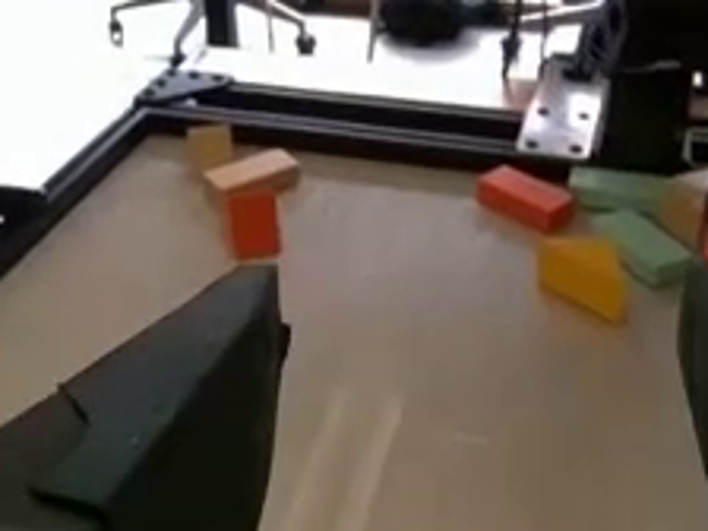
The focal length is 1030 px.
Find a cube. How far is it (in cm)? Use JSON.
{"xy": [516, 194], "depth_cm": 66.0}
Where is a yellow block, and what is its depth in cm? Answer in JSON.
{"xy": [579, 260], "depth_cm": 58.3}
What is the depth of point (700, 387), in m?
0.098
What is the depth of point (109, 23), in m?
3.469
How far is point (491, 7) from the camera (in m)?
3.143
